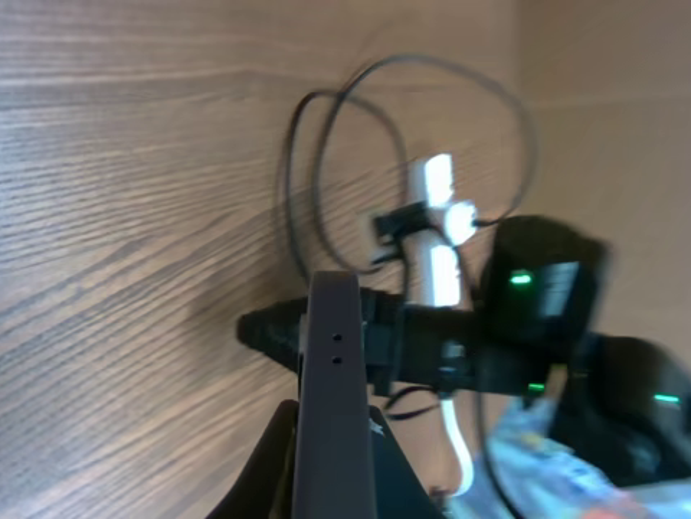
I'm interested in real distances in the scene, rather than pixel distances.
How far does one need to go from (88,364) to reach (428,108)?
479mm

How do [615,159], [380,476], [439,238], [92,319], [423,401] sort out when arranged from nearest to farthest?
[380,476], [92,319], [439,238], [423,401], [615,159]

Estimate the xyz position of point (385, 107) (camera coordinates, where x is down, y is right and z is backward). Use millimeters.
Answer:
(-167, 43, -515)

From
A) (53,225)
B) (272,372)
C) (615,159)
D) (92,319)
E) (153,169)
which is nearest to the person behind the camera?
(53,225)

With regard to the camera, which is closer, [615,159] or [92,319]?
[92,319]

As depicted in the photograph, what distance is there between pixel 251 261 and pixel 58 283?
14.4cm

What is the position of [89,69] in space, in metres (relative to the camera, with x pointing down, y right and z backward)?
(-0.109, -0.147, -0.265)

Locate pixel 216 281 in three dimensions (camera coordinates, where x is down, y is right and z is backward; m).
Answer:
(0.017, -0.097, -0.350)

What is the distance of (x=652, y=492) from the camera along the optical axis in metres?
0.277

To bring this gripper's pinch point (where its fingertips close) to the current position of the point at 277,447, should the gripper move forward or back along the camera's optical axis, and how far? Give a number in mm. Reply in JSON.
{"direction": "back", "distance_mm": 23}

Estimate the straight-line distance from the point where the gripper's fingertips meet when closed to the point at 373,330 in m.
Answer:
0.206

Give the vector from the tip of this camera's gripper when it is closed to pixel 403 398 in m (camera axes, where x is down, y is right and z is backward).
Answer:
(0.146, 0.077, -0.511)

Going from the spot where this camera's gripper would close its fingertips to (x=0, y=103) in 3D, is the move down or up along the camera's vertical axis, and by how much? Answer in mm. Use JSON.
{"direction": "up", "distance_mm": 113}

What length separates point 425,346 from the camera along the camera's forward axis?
315mm

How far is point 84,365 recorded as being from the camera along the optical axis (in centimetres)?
27.6

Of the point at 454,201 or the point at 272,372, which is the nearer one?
the point at 272,372

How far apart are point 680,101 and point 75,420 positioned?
0.878m

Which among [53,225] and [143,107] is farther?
[143,107]

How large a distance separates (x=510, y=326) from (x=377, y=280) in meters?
0.248

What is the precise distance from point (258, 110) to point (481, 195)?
0.484 m

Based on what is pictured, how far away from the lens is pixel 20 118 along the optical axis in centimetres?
24.0

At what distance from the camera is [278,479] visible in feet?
0.211

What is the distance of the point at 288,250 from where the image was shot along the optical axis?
1.346ft

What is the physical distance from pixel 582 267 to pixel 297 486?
0.245 m

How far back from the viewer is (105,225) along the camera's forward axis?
0.280 meters

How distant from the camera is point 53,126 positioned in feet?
0.829

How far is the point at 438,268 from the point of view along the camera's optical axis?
0.598 meters
